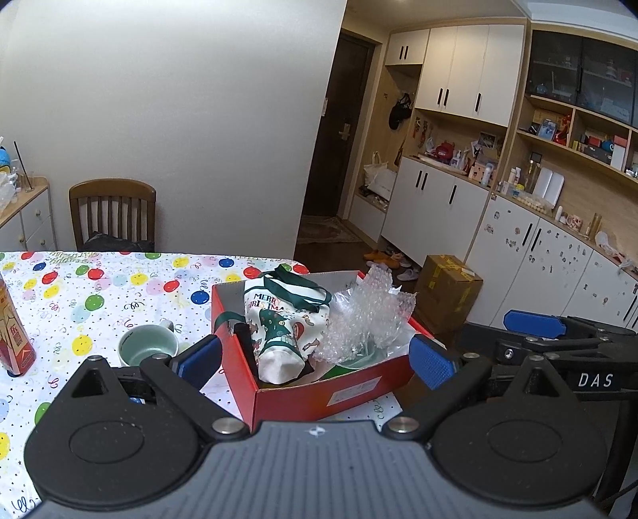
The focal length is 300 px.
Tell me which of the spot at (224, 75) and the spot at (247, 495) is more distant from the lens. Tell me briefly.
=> Farther: the spot at (224, 75)
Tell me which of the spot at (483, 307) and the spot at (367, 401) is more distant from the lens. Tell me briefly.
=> Farther: the spot at (483, 307)
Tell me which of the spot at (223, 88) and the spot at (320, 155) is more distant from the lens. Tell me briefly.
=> Farther: the spot at (320, 155)
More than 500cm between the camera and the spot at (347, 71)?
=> no
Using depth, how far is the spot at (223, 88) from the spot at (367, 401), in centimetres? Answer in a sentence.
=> I get 127.8cm.
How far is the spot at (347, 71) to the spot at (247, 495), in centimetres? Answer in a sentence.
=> They're about 341.8cm apart.
